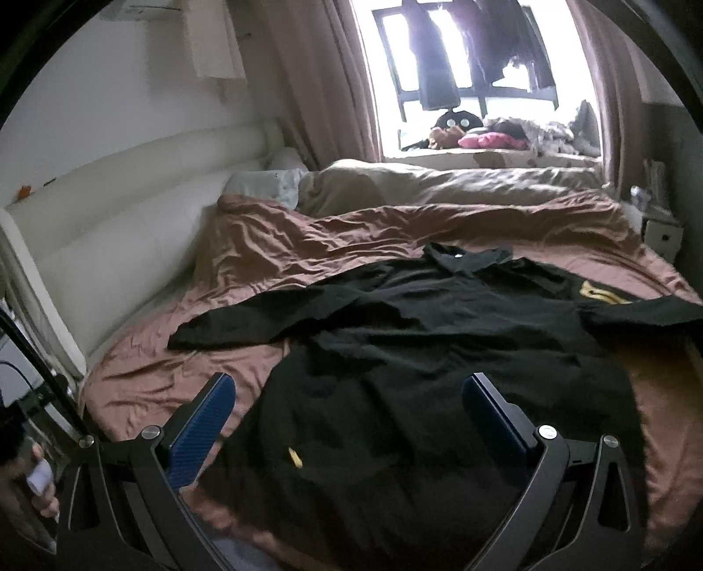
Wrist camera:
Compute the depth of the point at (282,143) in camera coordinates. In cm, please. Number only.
151.5
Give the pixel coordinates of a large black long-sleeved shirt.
(439,343)
